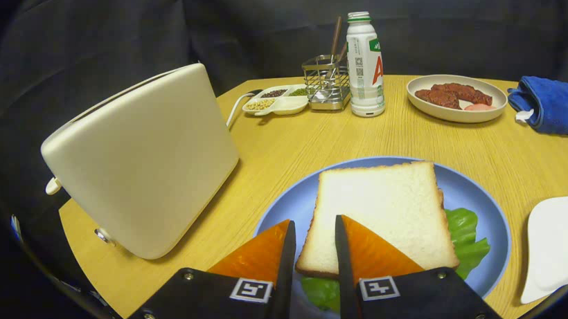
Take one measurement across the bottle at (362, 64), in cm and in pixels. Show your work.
Real span ≈ 6.0 cm
Edge pixels: (347, 65), (383, 63)
Span in pixels = √((383 − 347)² + (65 − 63)²) = 36 px
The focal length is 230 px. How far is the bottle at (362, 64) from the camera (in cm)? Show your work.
Depth = focal length × real span / span in pixels = 230 × 6.0 / 36 = 38.3 cm
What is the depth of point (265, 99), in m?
0.50
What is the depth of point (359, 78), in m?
0.37
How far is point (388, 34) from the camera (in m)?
0.58
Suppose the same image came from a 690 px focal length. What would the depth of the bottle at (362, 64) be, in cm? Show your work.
Depth = focal length × real span / span in pixels = 690 × 6.0 / 36 = 115.0 cm
